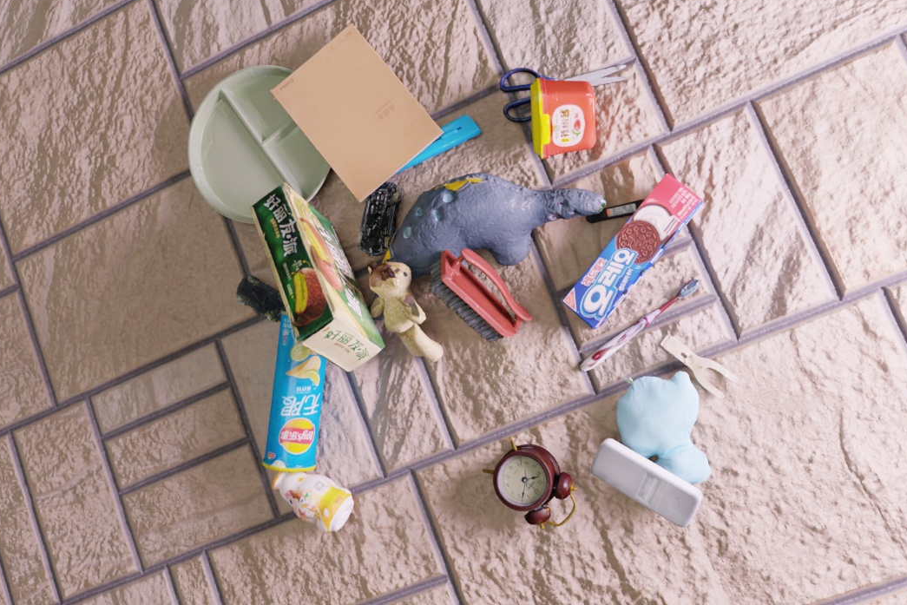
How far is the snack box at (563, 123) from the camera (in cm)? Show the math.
Opposite edges: (544, 78), (544, 158)
True size parallel to the image plane ≈ 10.2 cm
Size in pixels = 158 − 78 = 80 px
Focal length ≈ 800 px
Distance from the camera = focal length × true size / size in pixels = 800 × 10.2 / 80 = 102.0 cm
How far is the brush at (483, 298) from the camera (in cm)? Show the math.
Opposite edges: (440, 255), (520, 326)
True size parallel to the image plane ≈ 13.6 cm
Size in pixels = √((520 − 440)² + (326 − 255)²) = 107 px
Distance from the camera = focal length × true size / size in pixels = 800 × 13.6 / 107 = 101.7 cm
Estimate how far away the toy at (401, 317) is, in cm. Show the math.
Opposite edges: (385, 260), (426, 359)
True size parallel to the image plane ≈ 13.8 cm
Size in pixels = √((426 − 385)² + (359 − 260)²) = 107 px
Distance from the camera = focal length × true size / size in pixels = 800 × 13.8 / 107 = 103.2 cm
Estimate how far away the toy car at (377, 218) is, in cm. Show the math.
Opposite edges: (387, 181), (372, 256)
True size parallel to the image plane ≈ 10.4 cm
Size in pixels = √((387 − 372)² + (256 − 181)²) = 76 px
Distance from the camera = focal length × true size / size in pixels = 800 × 10.4 / 76 = 109.5 cm
